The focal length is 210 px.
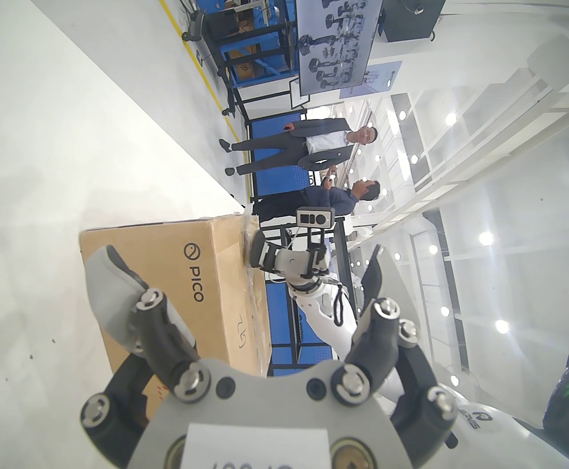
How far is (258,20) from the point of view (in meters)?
2.512

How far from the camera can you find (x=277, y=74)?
2.920m

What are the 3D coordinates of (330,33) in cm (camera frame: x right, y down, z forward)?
(64.3, -223.2, 218.1)

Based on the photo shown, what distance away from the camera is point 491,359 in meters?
4.150

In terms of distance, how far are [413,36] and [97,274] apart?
4299mm

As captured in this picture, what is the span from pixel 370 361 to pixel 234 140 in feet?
11.424

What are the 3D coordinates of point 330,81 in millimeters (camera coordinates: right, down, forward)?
(798, -2112, 2789)

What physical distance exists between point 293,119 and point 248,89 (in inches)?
36.30

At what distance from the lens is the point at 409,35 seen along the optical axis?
8.779 ft

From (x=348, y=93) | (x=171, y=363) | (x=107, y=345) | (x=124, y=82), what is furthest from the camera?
(x=348, y=93)

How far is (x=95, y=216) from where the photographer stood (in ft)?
0.848

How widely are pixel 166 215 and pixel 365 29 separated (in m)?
3.091

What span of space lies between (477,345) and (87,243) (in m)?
6.736

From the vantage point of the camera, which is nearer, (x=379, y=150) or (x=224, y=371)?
(x=224, y=371)

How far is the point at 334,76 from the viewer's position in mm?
2699

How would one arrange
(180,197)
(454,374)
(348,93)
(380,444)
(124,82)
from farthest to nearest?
(454,374) > (348,93) > (124,82) > (180,197) > (380,444)

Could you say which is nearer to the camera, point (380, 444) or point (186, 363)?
point (380, 444)

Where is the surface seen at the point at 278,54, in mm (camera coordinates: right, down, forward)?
(74, -2158, 2402)

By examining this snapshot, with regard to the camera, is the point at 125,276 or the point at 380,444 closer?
the point at 380,444

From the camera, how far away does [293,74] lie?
112.13 inches

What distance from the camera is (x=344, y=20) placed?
81.11 inches

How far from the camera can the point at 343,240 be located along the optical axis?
47.05 inches

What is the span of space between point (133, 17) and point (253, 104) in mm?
2703
